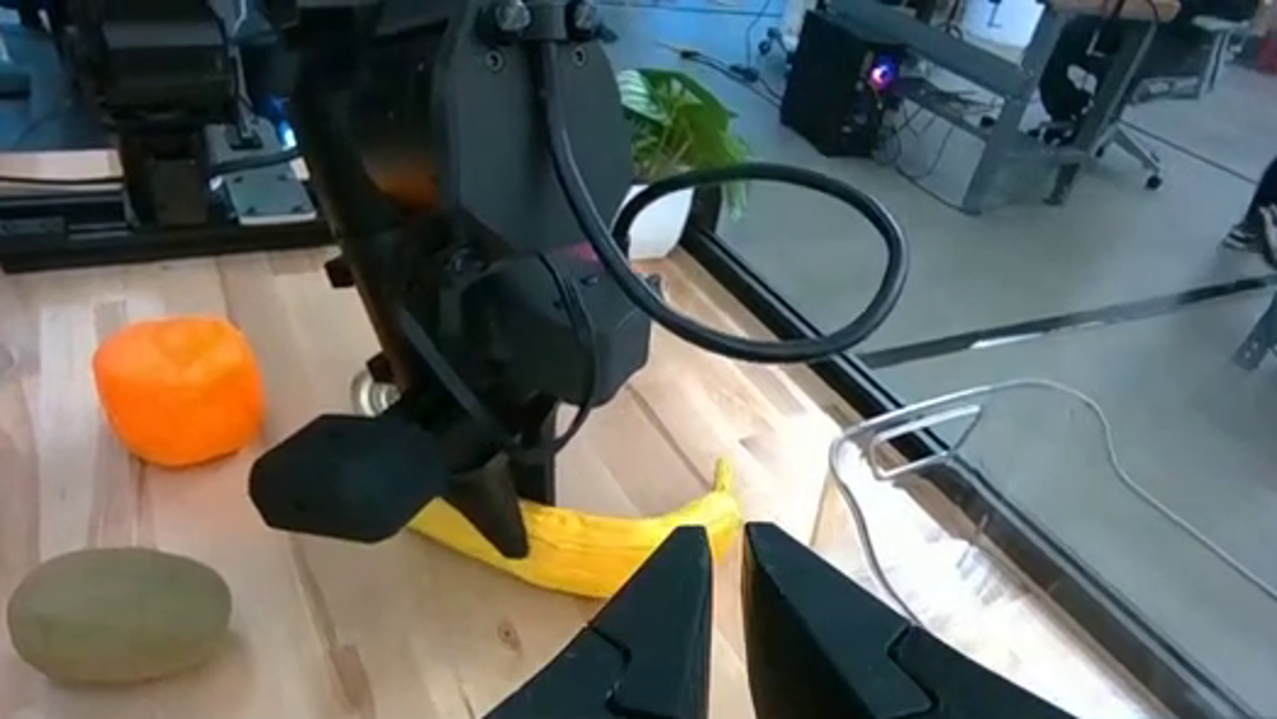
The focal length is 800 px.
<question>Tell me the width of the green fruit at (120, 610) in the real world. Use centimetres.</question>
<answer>4.9 centimetres</answer>
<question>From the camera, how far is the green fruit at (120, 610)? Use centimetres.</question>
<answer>28.7 centimetres</answer>
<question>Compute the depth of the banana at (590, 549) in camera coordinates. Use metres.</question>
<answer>0.361 metres</answer>
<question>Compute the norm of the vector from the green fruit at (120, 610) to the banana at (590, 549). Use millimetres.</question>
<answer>181 millimetres</answer>
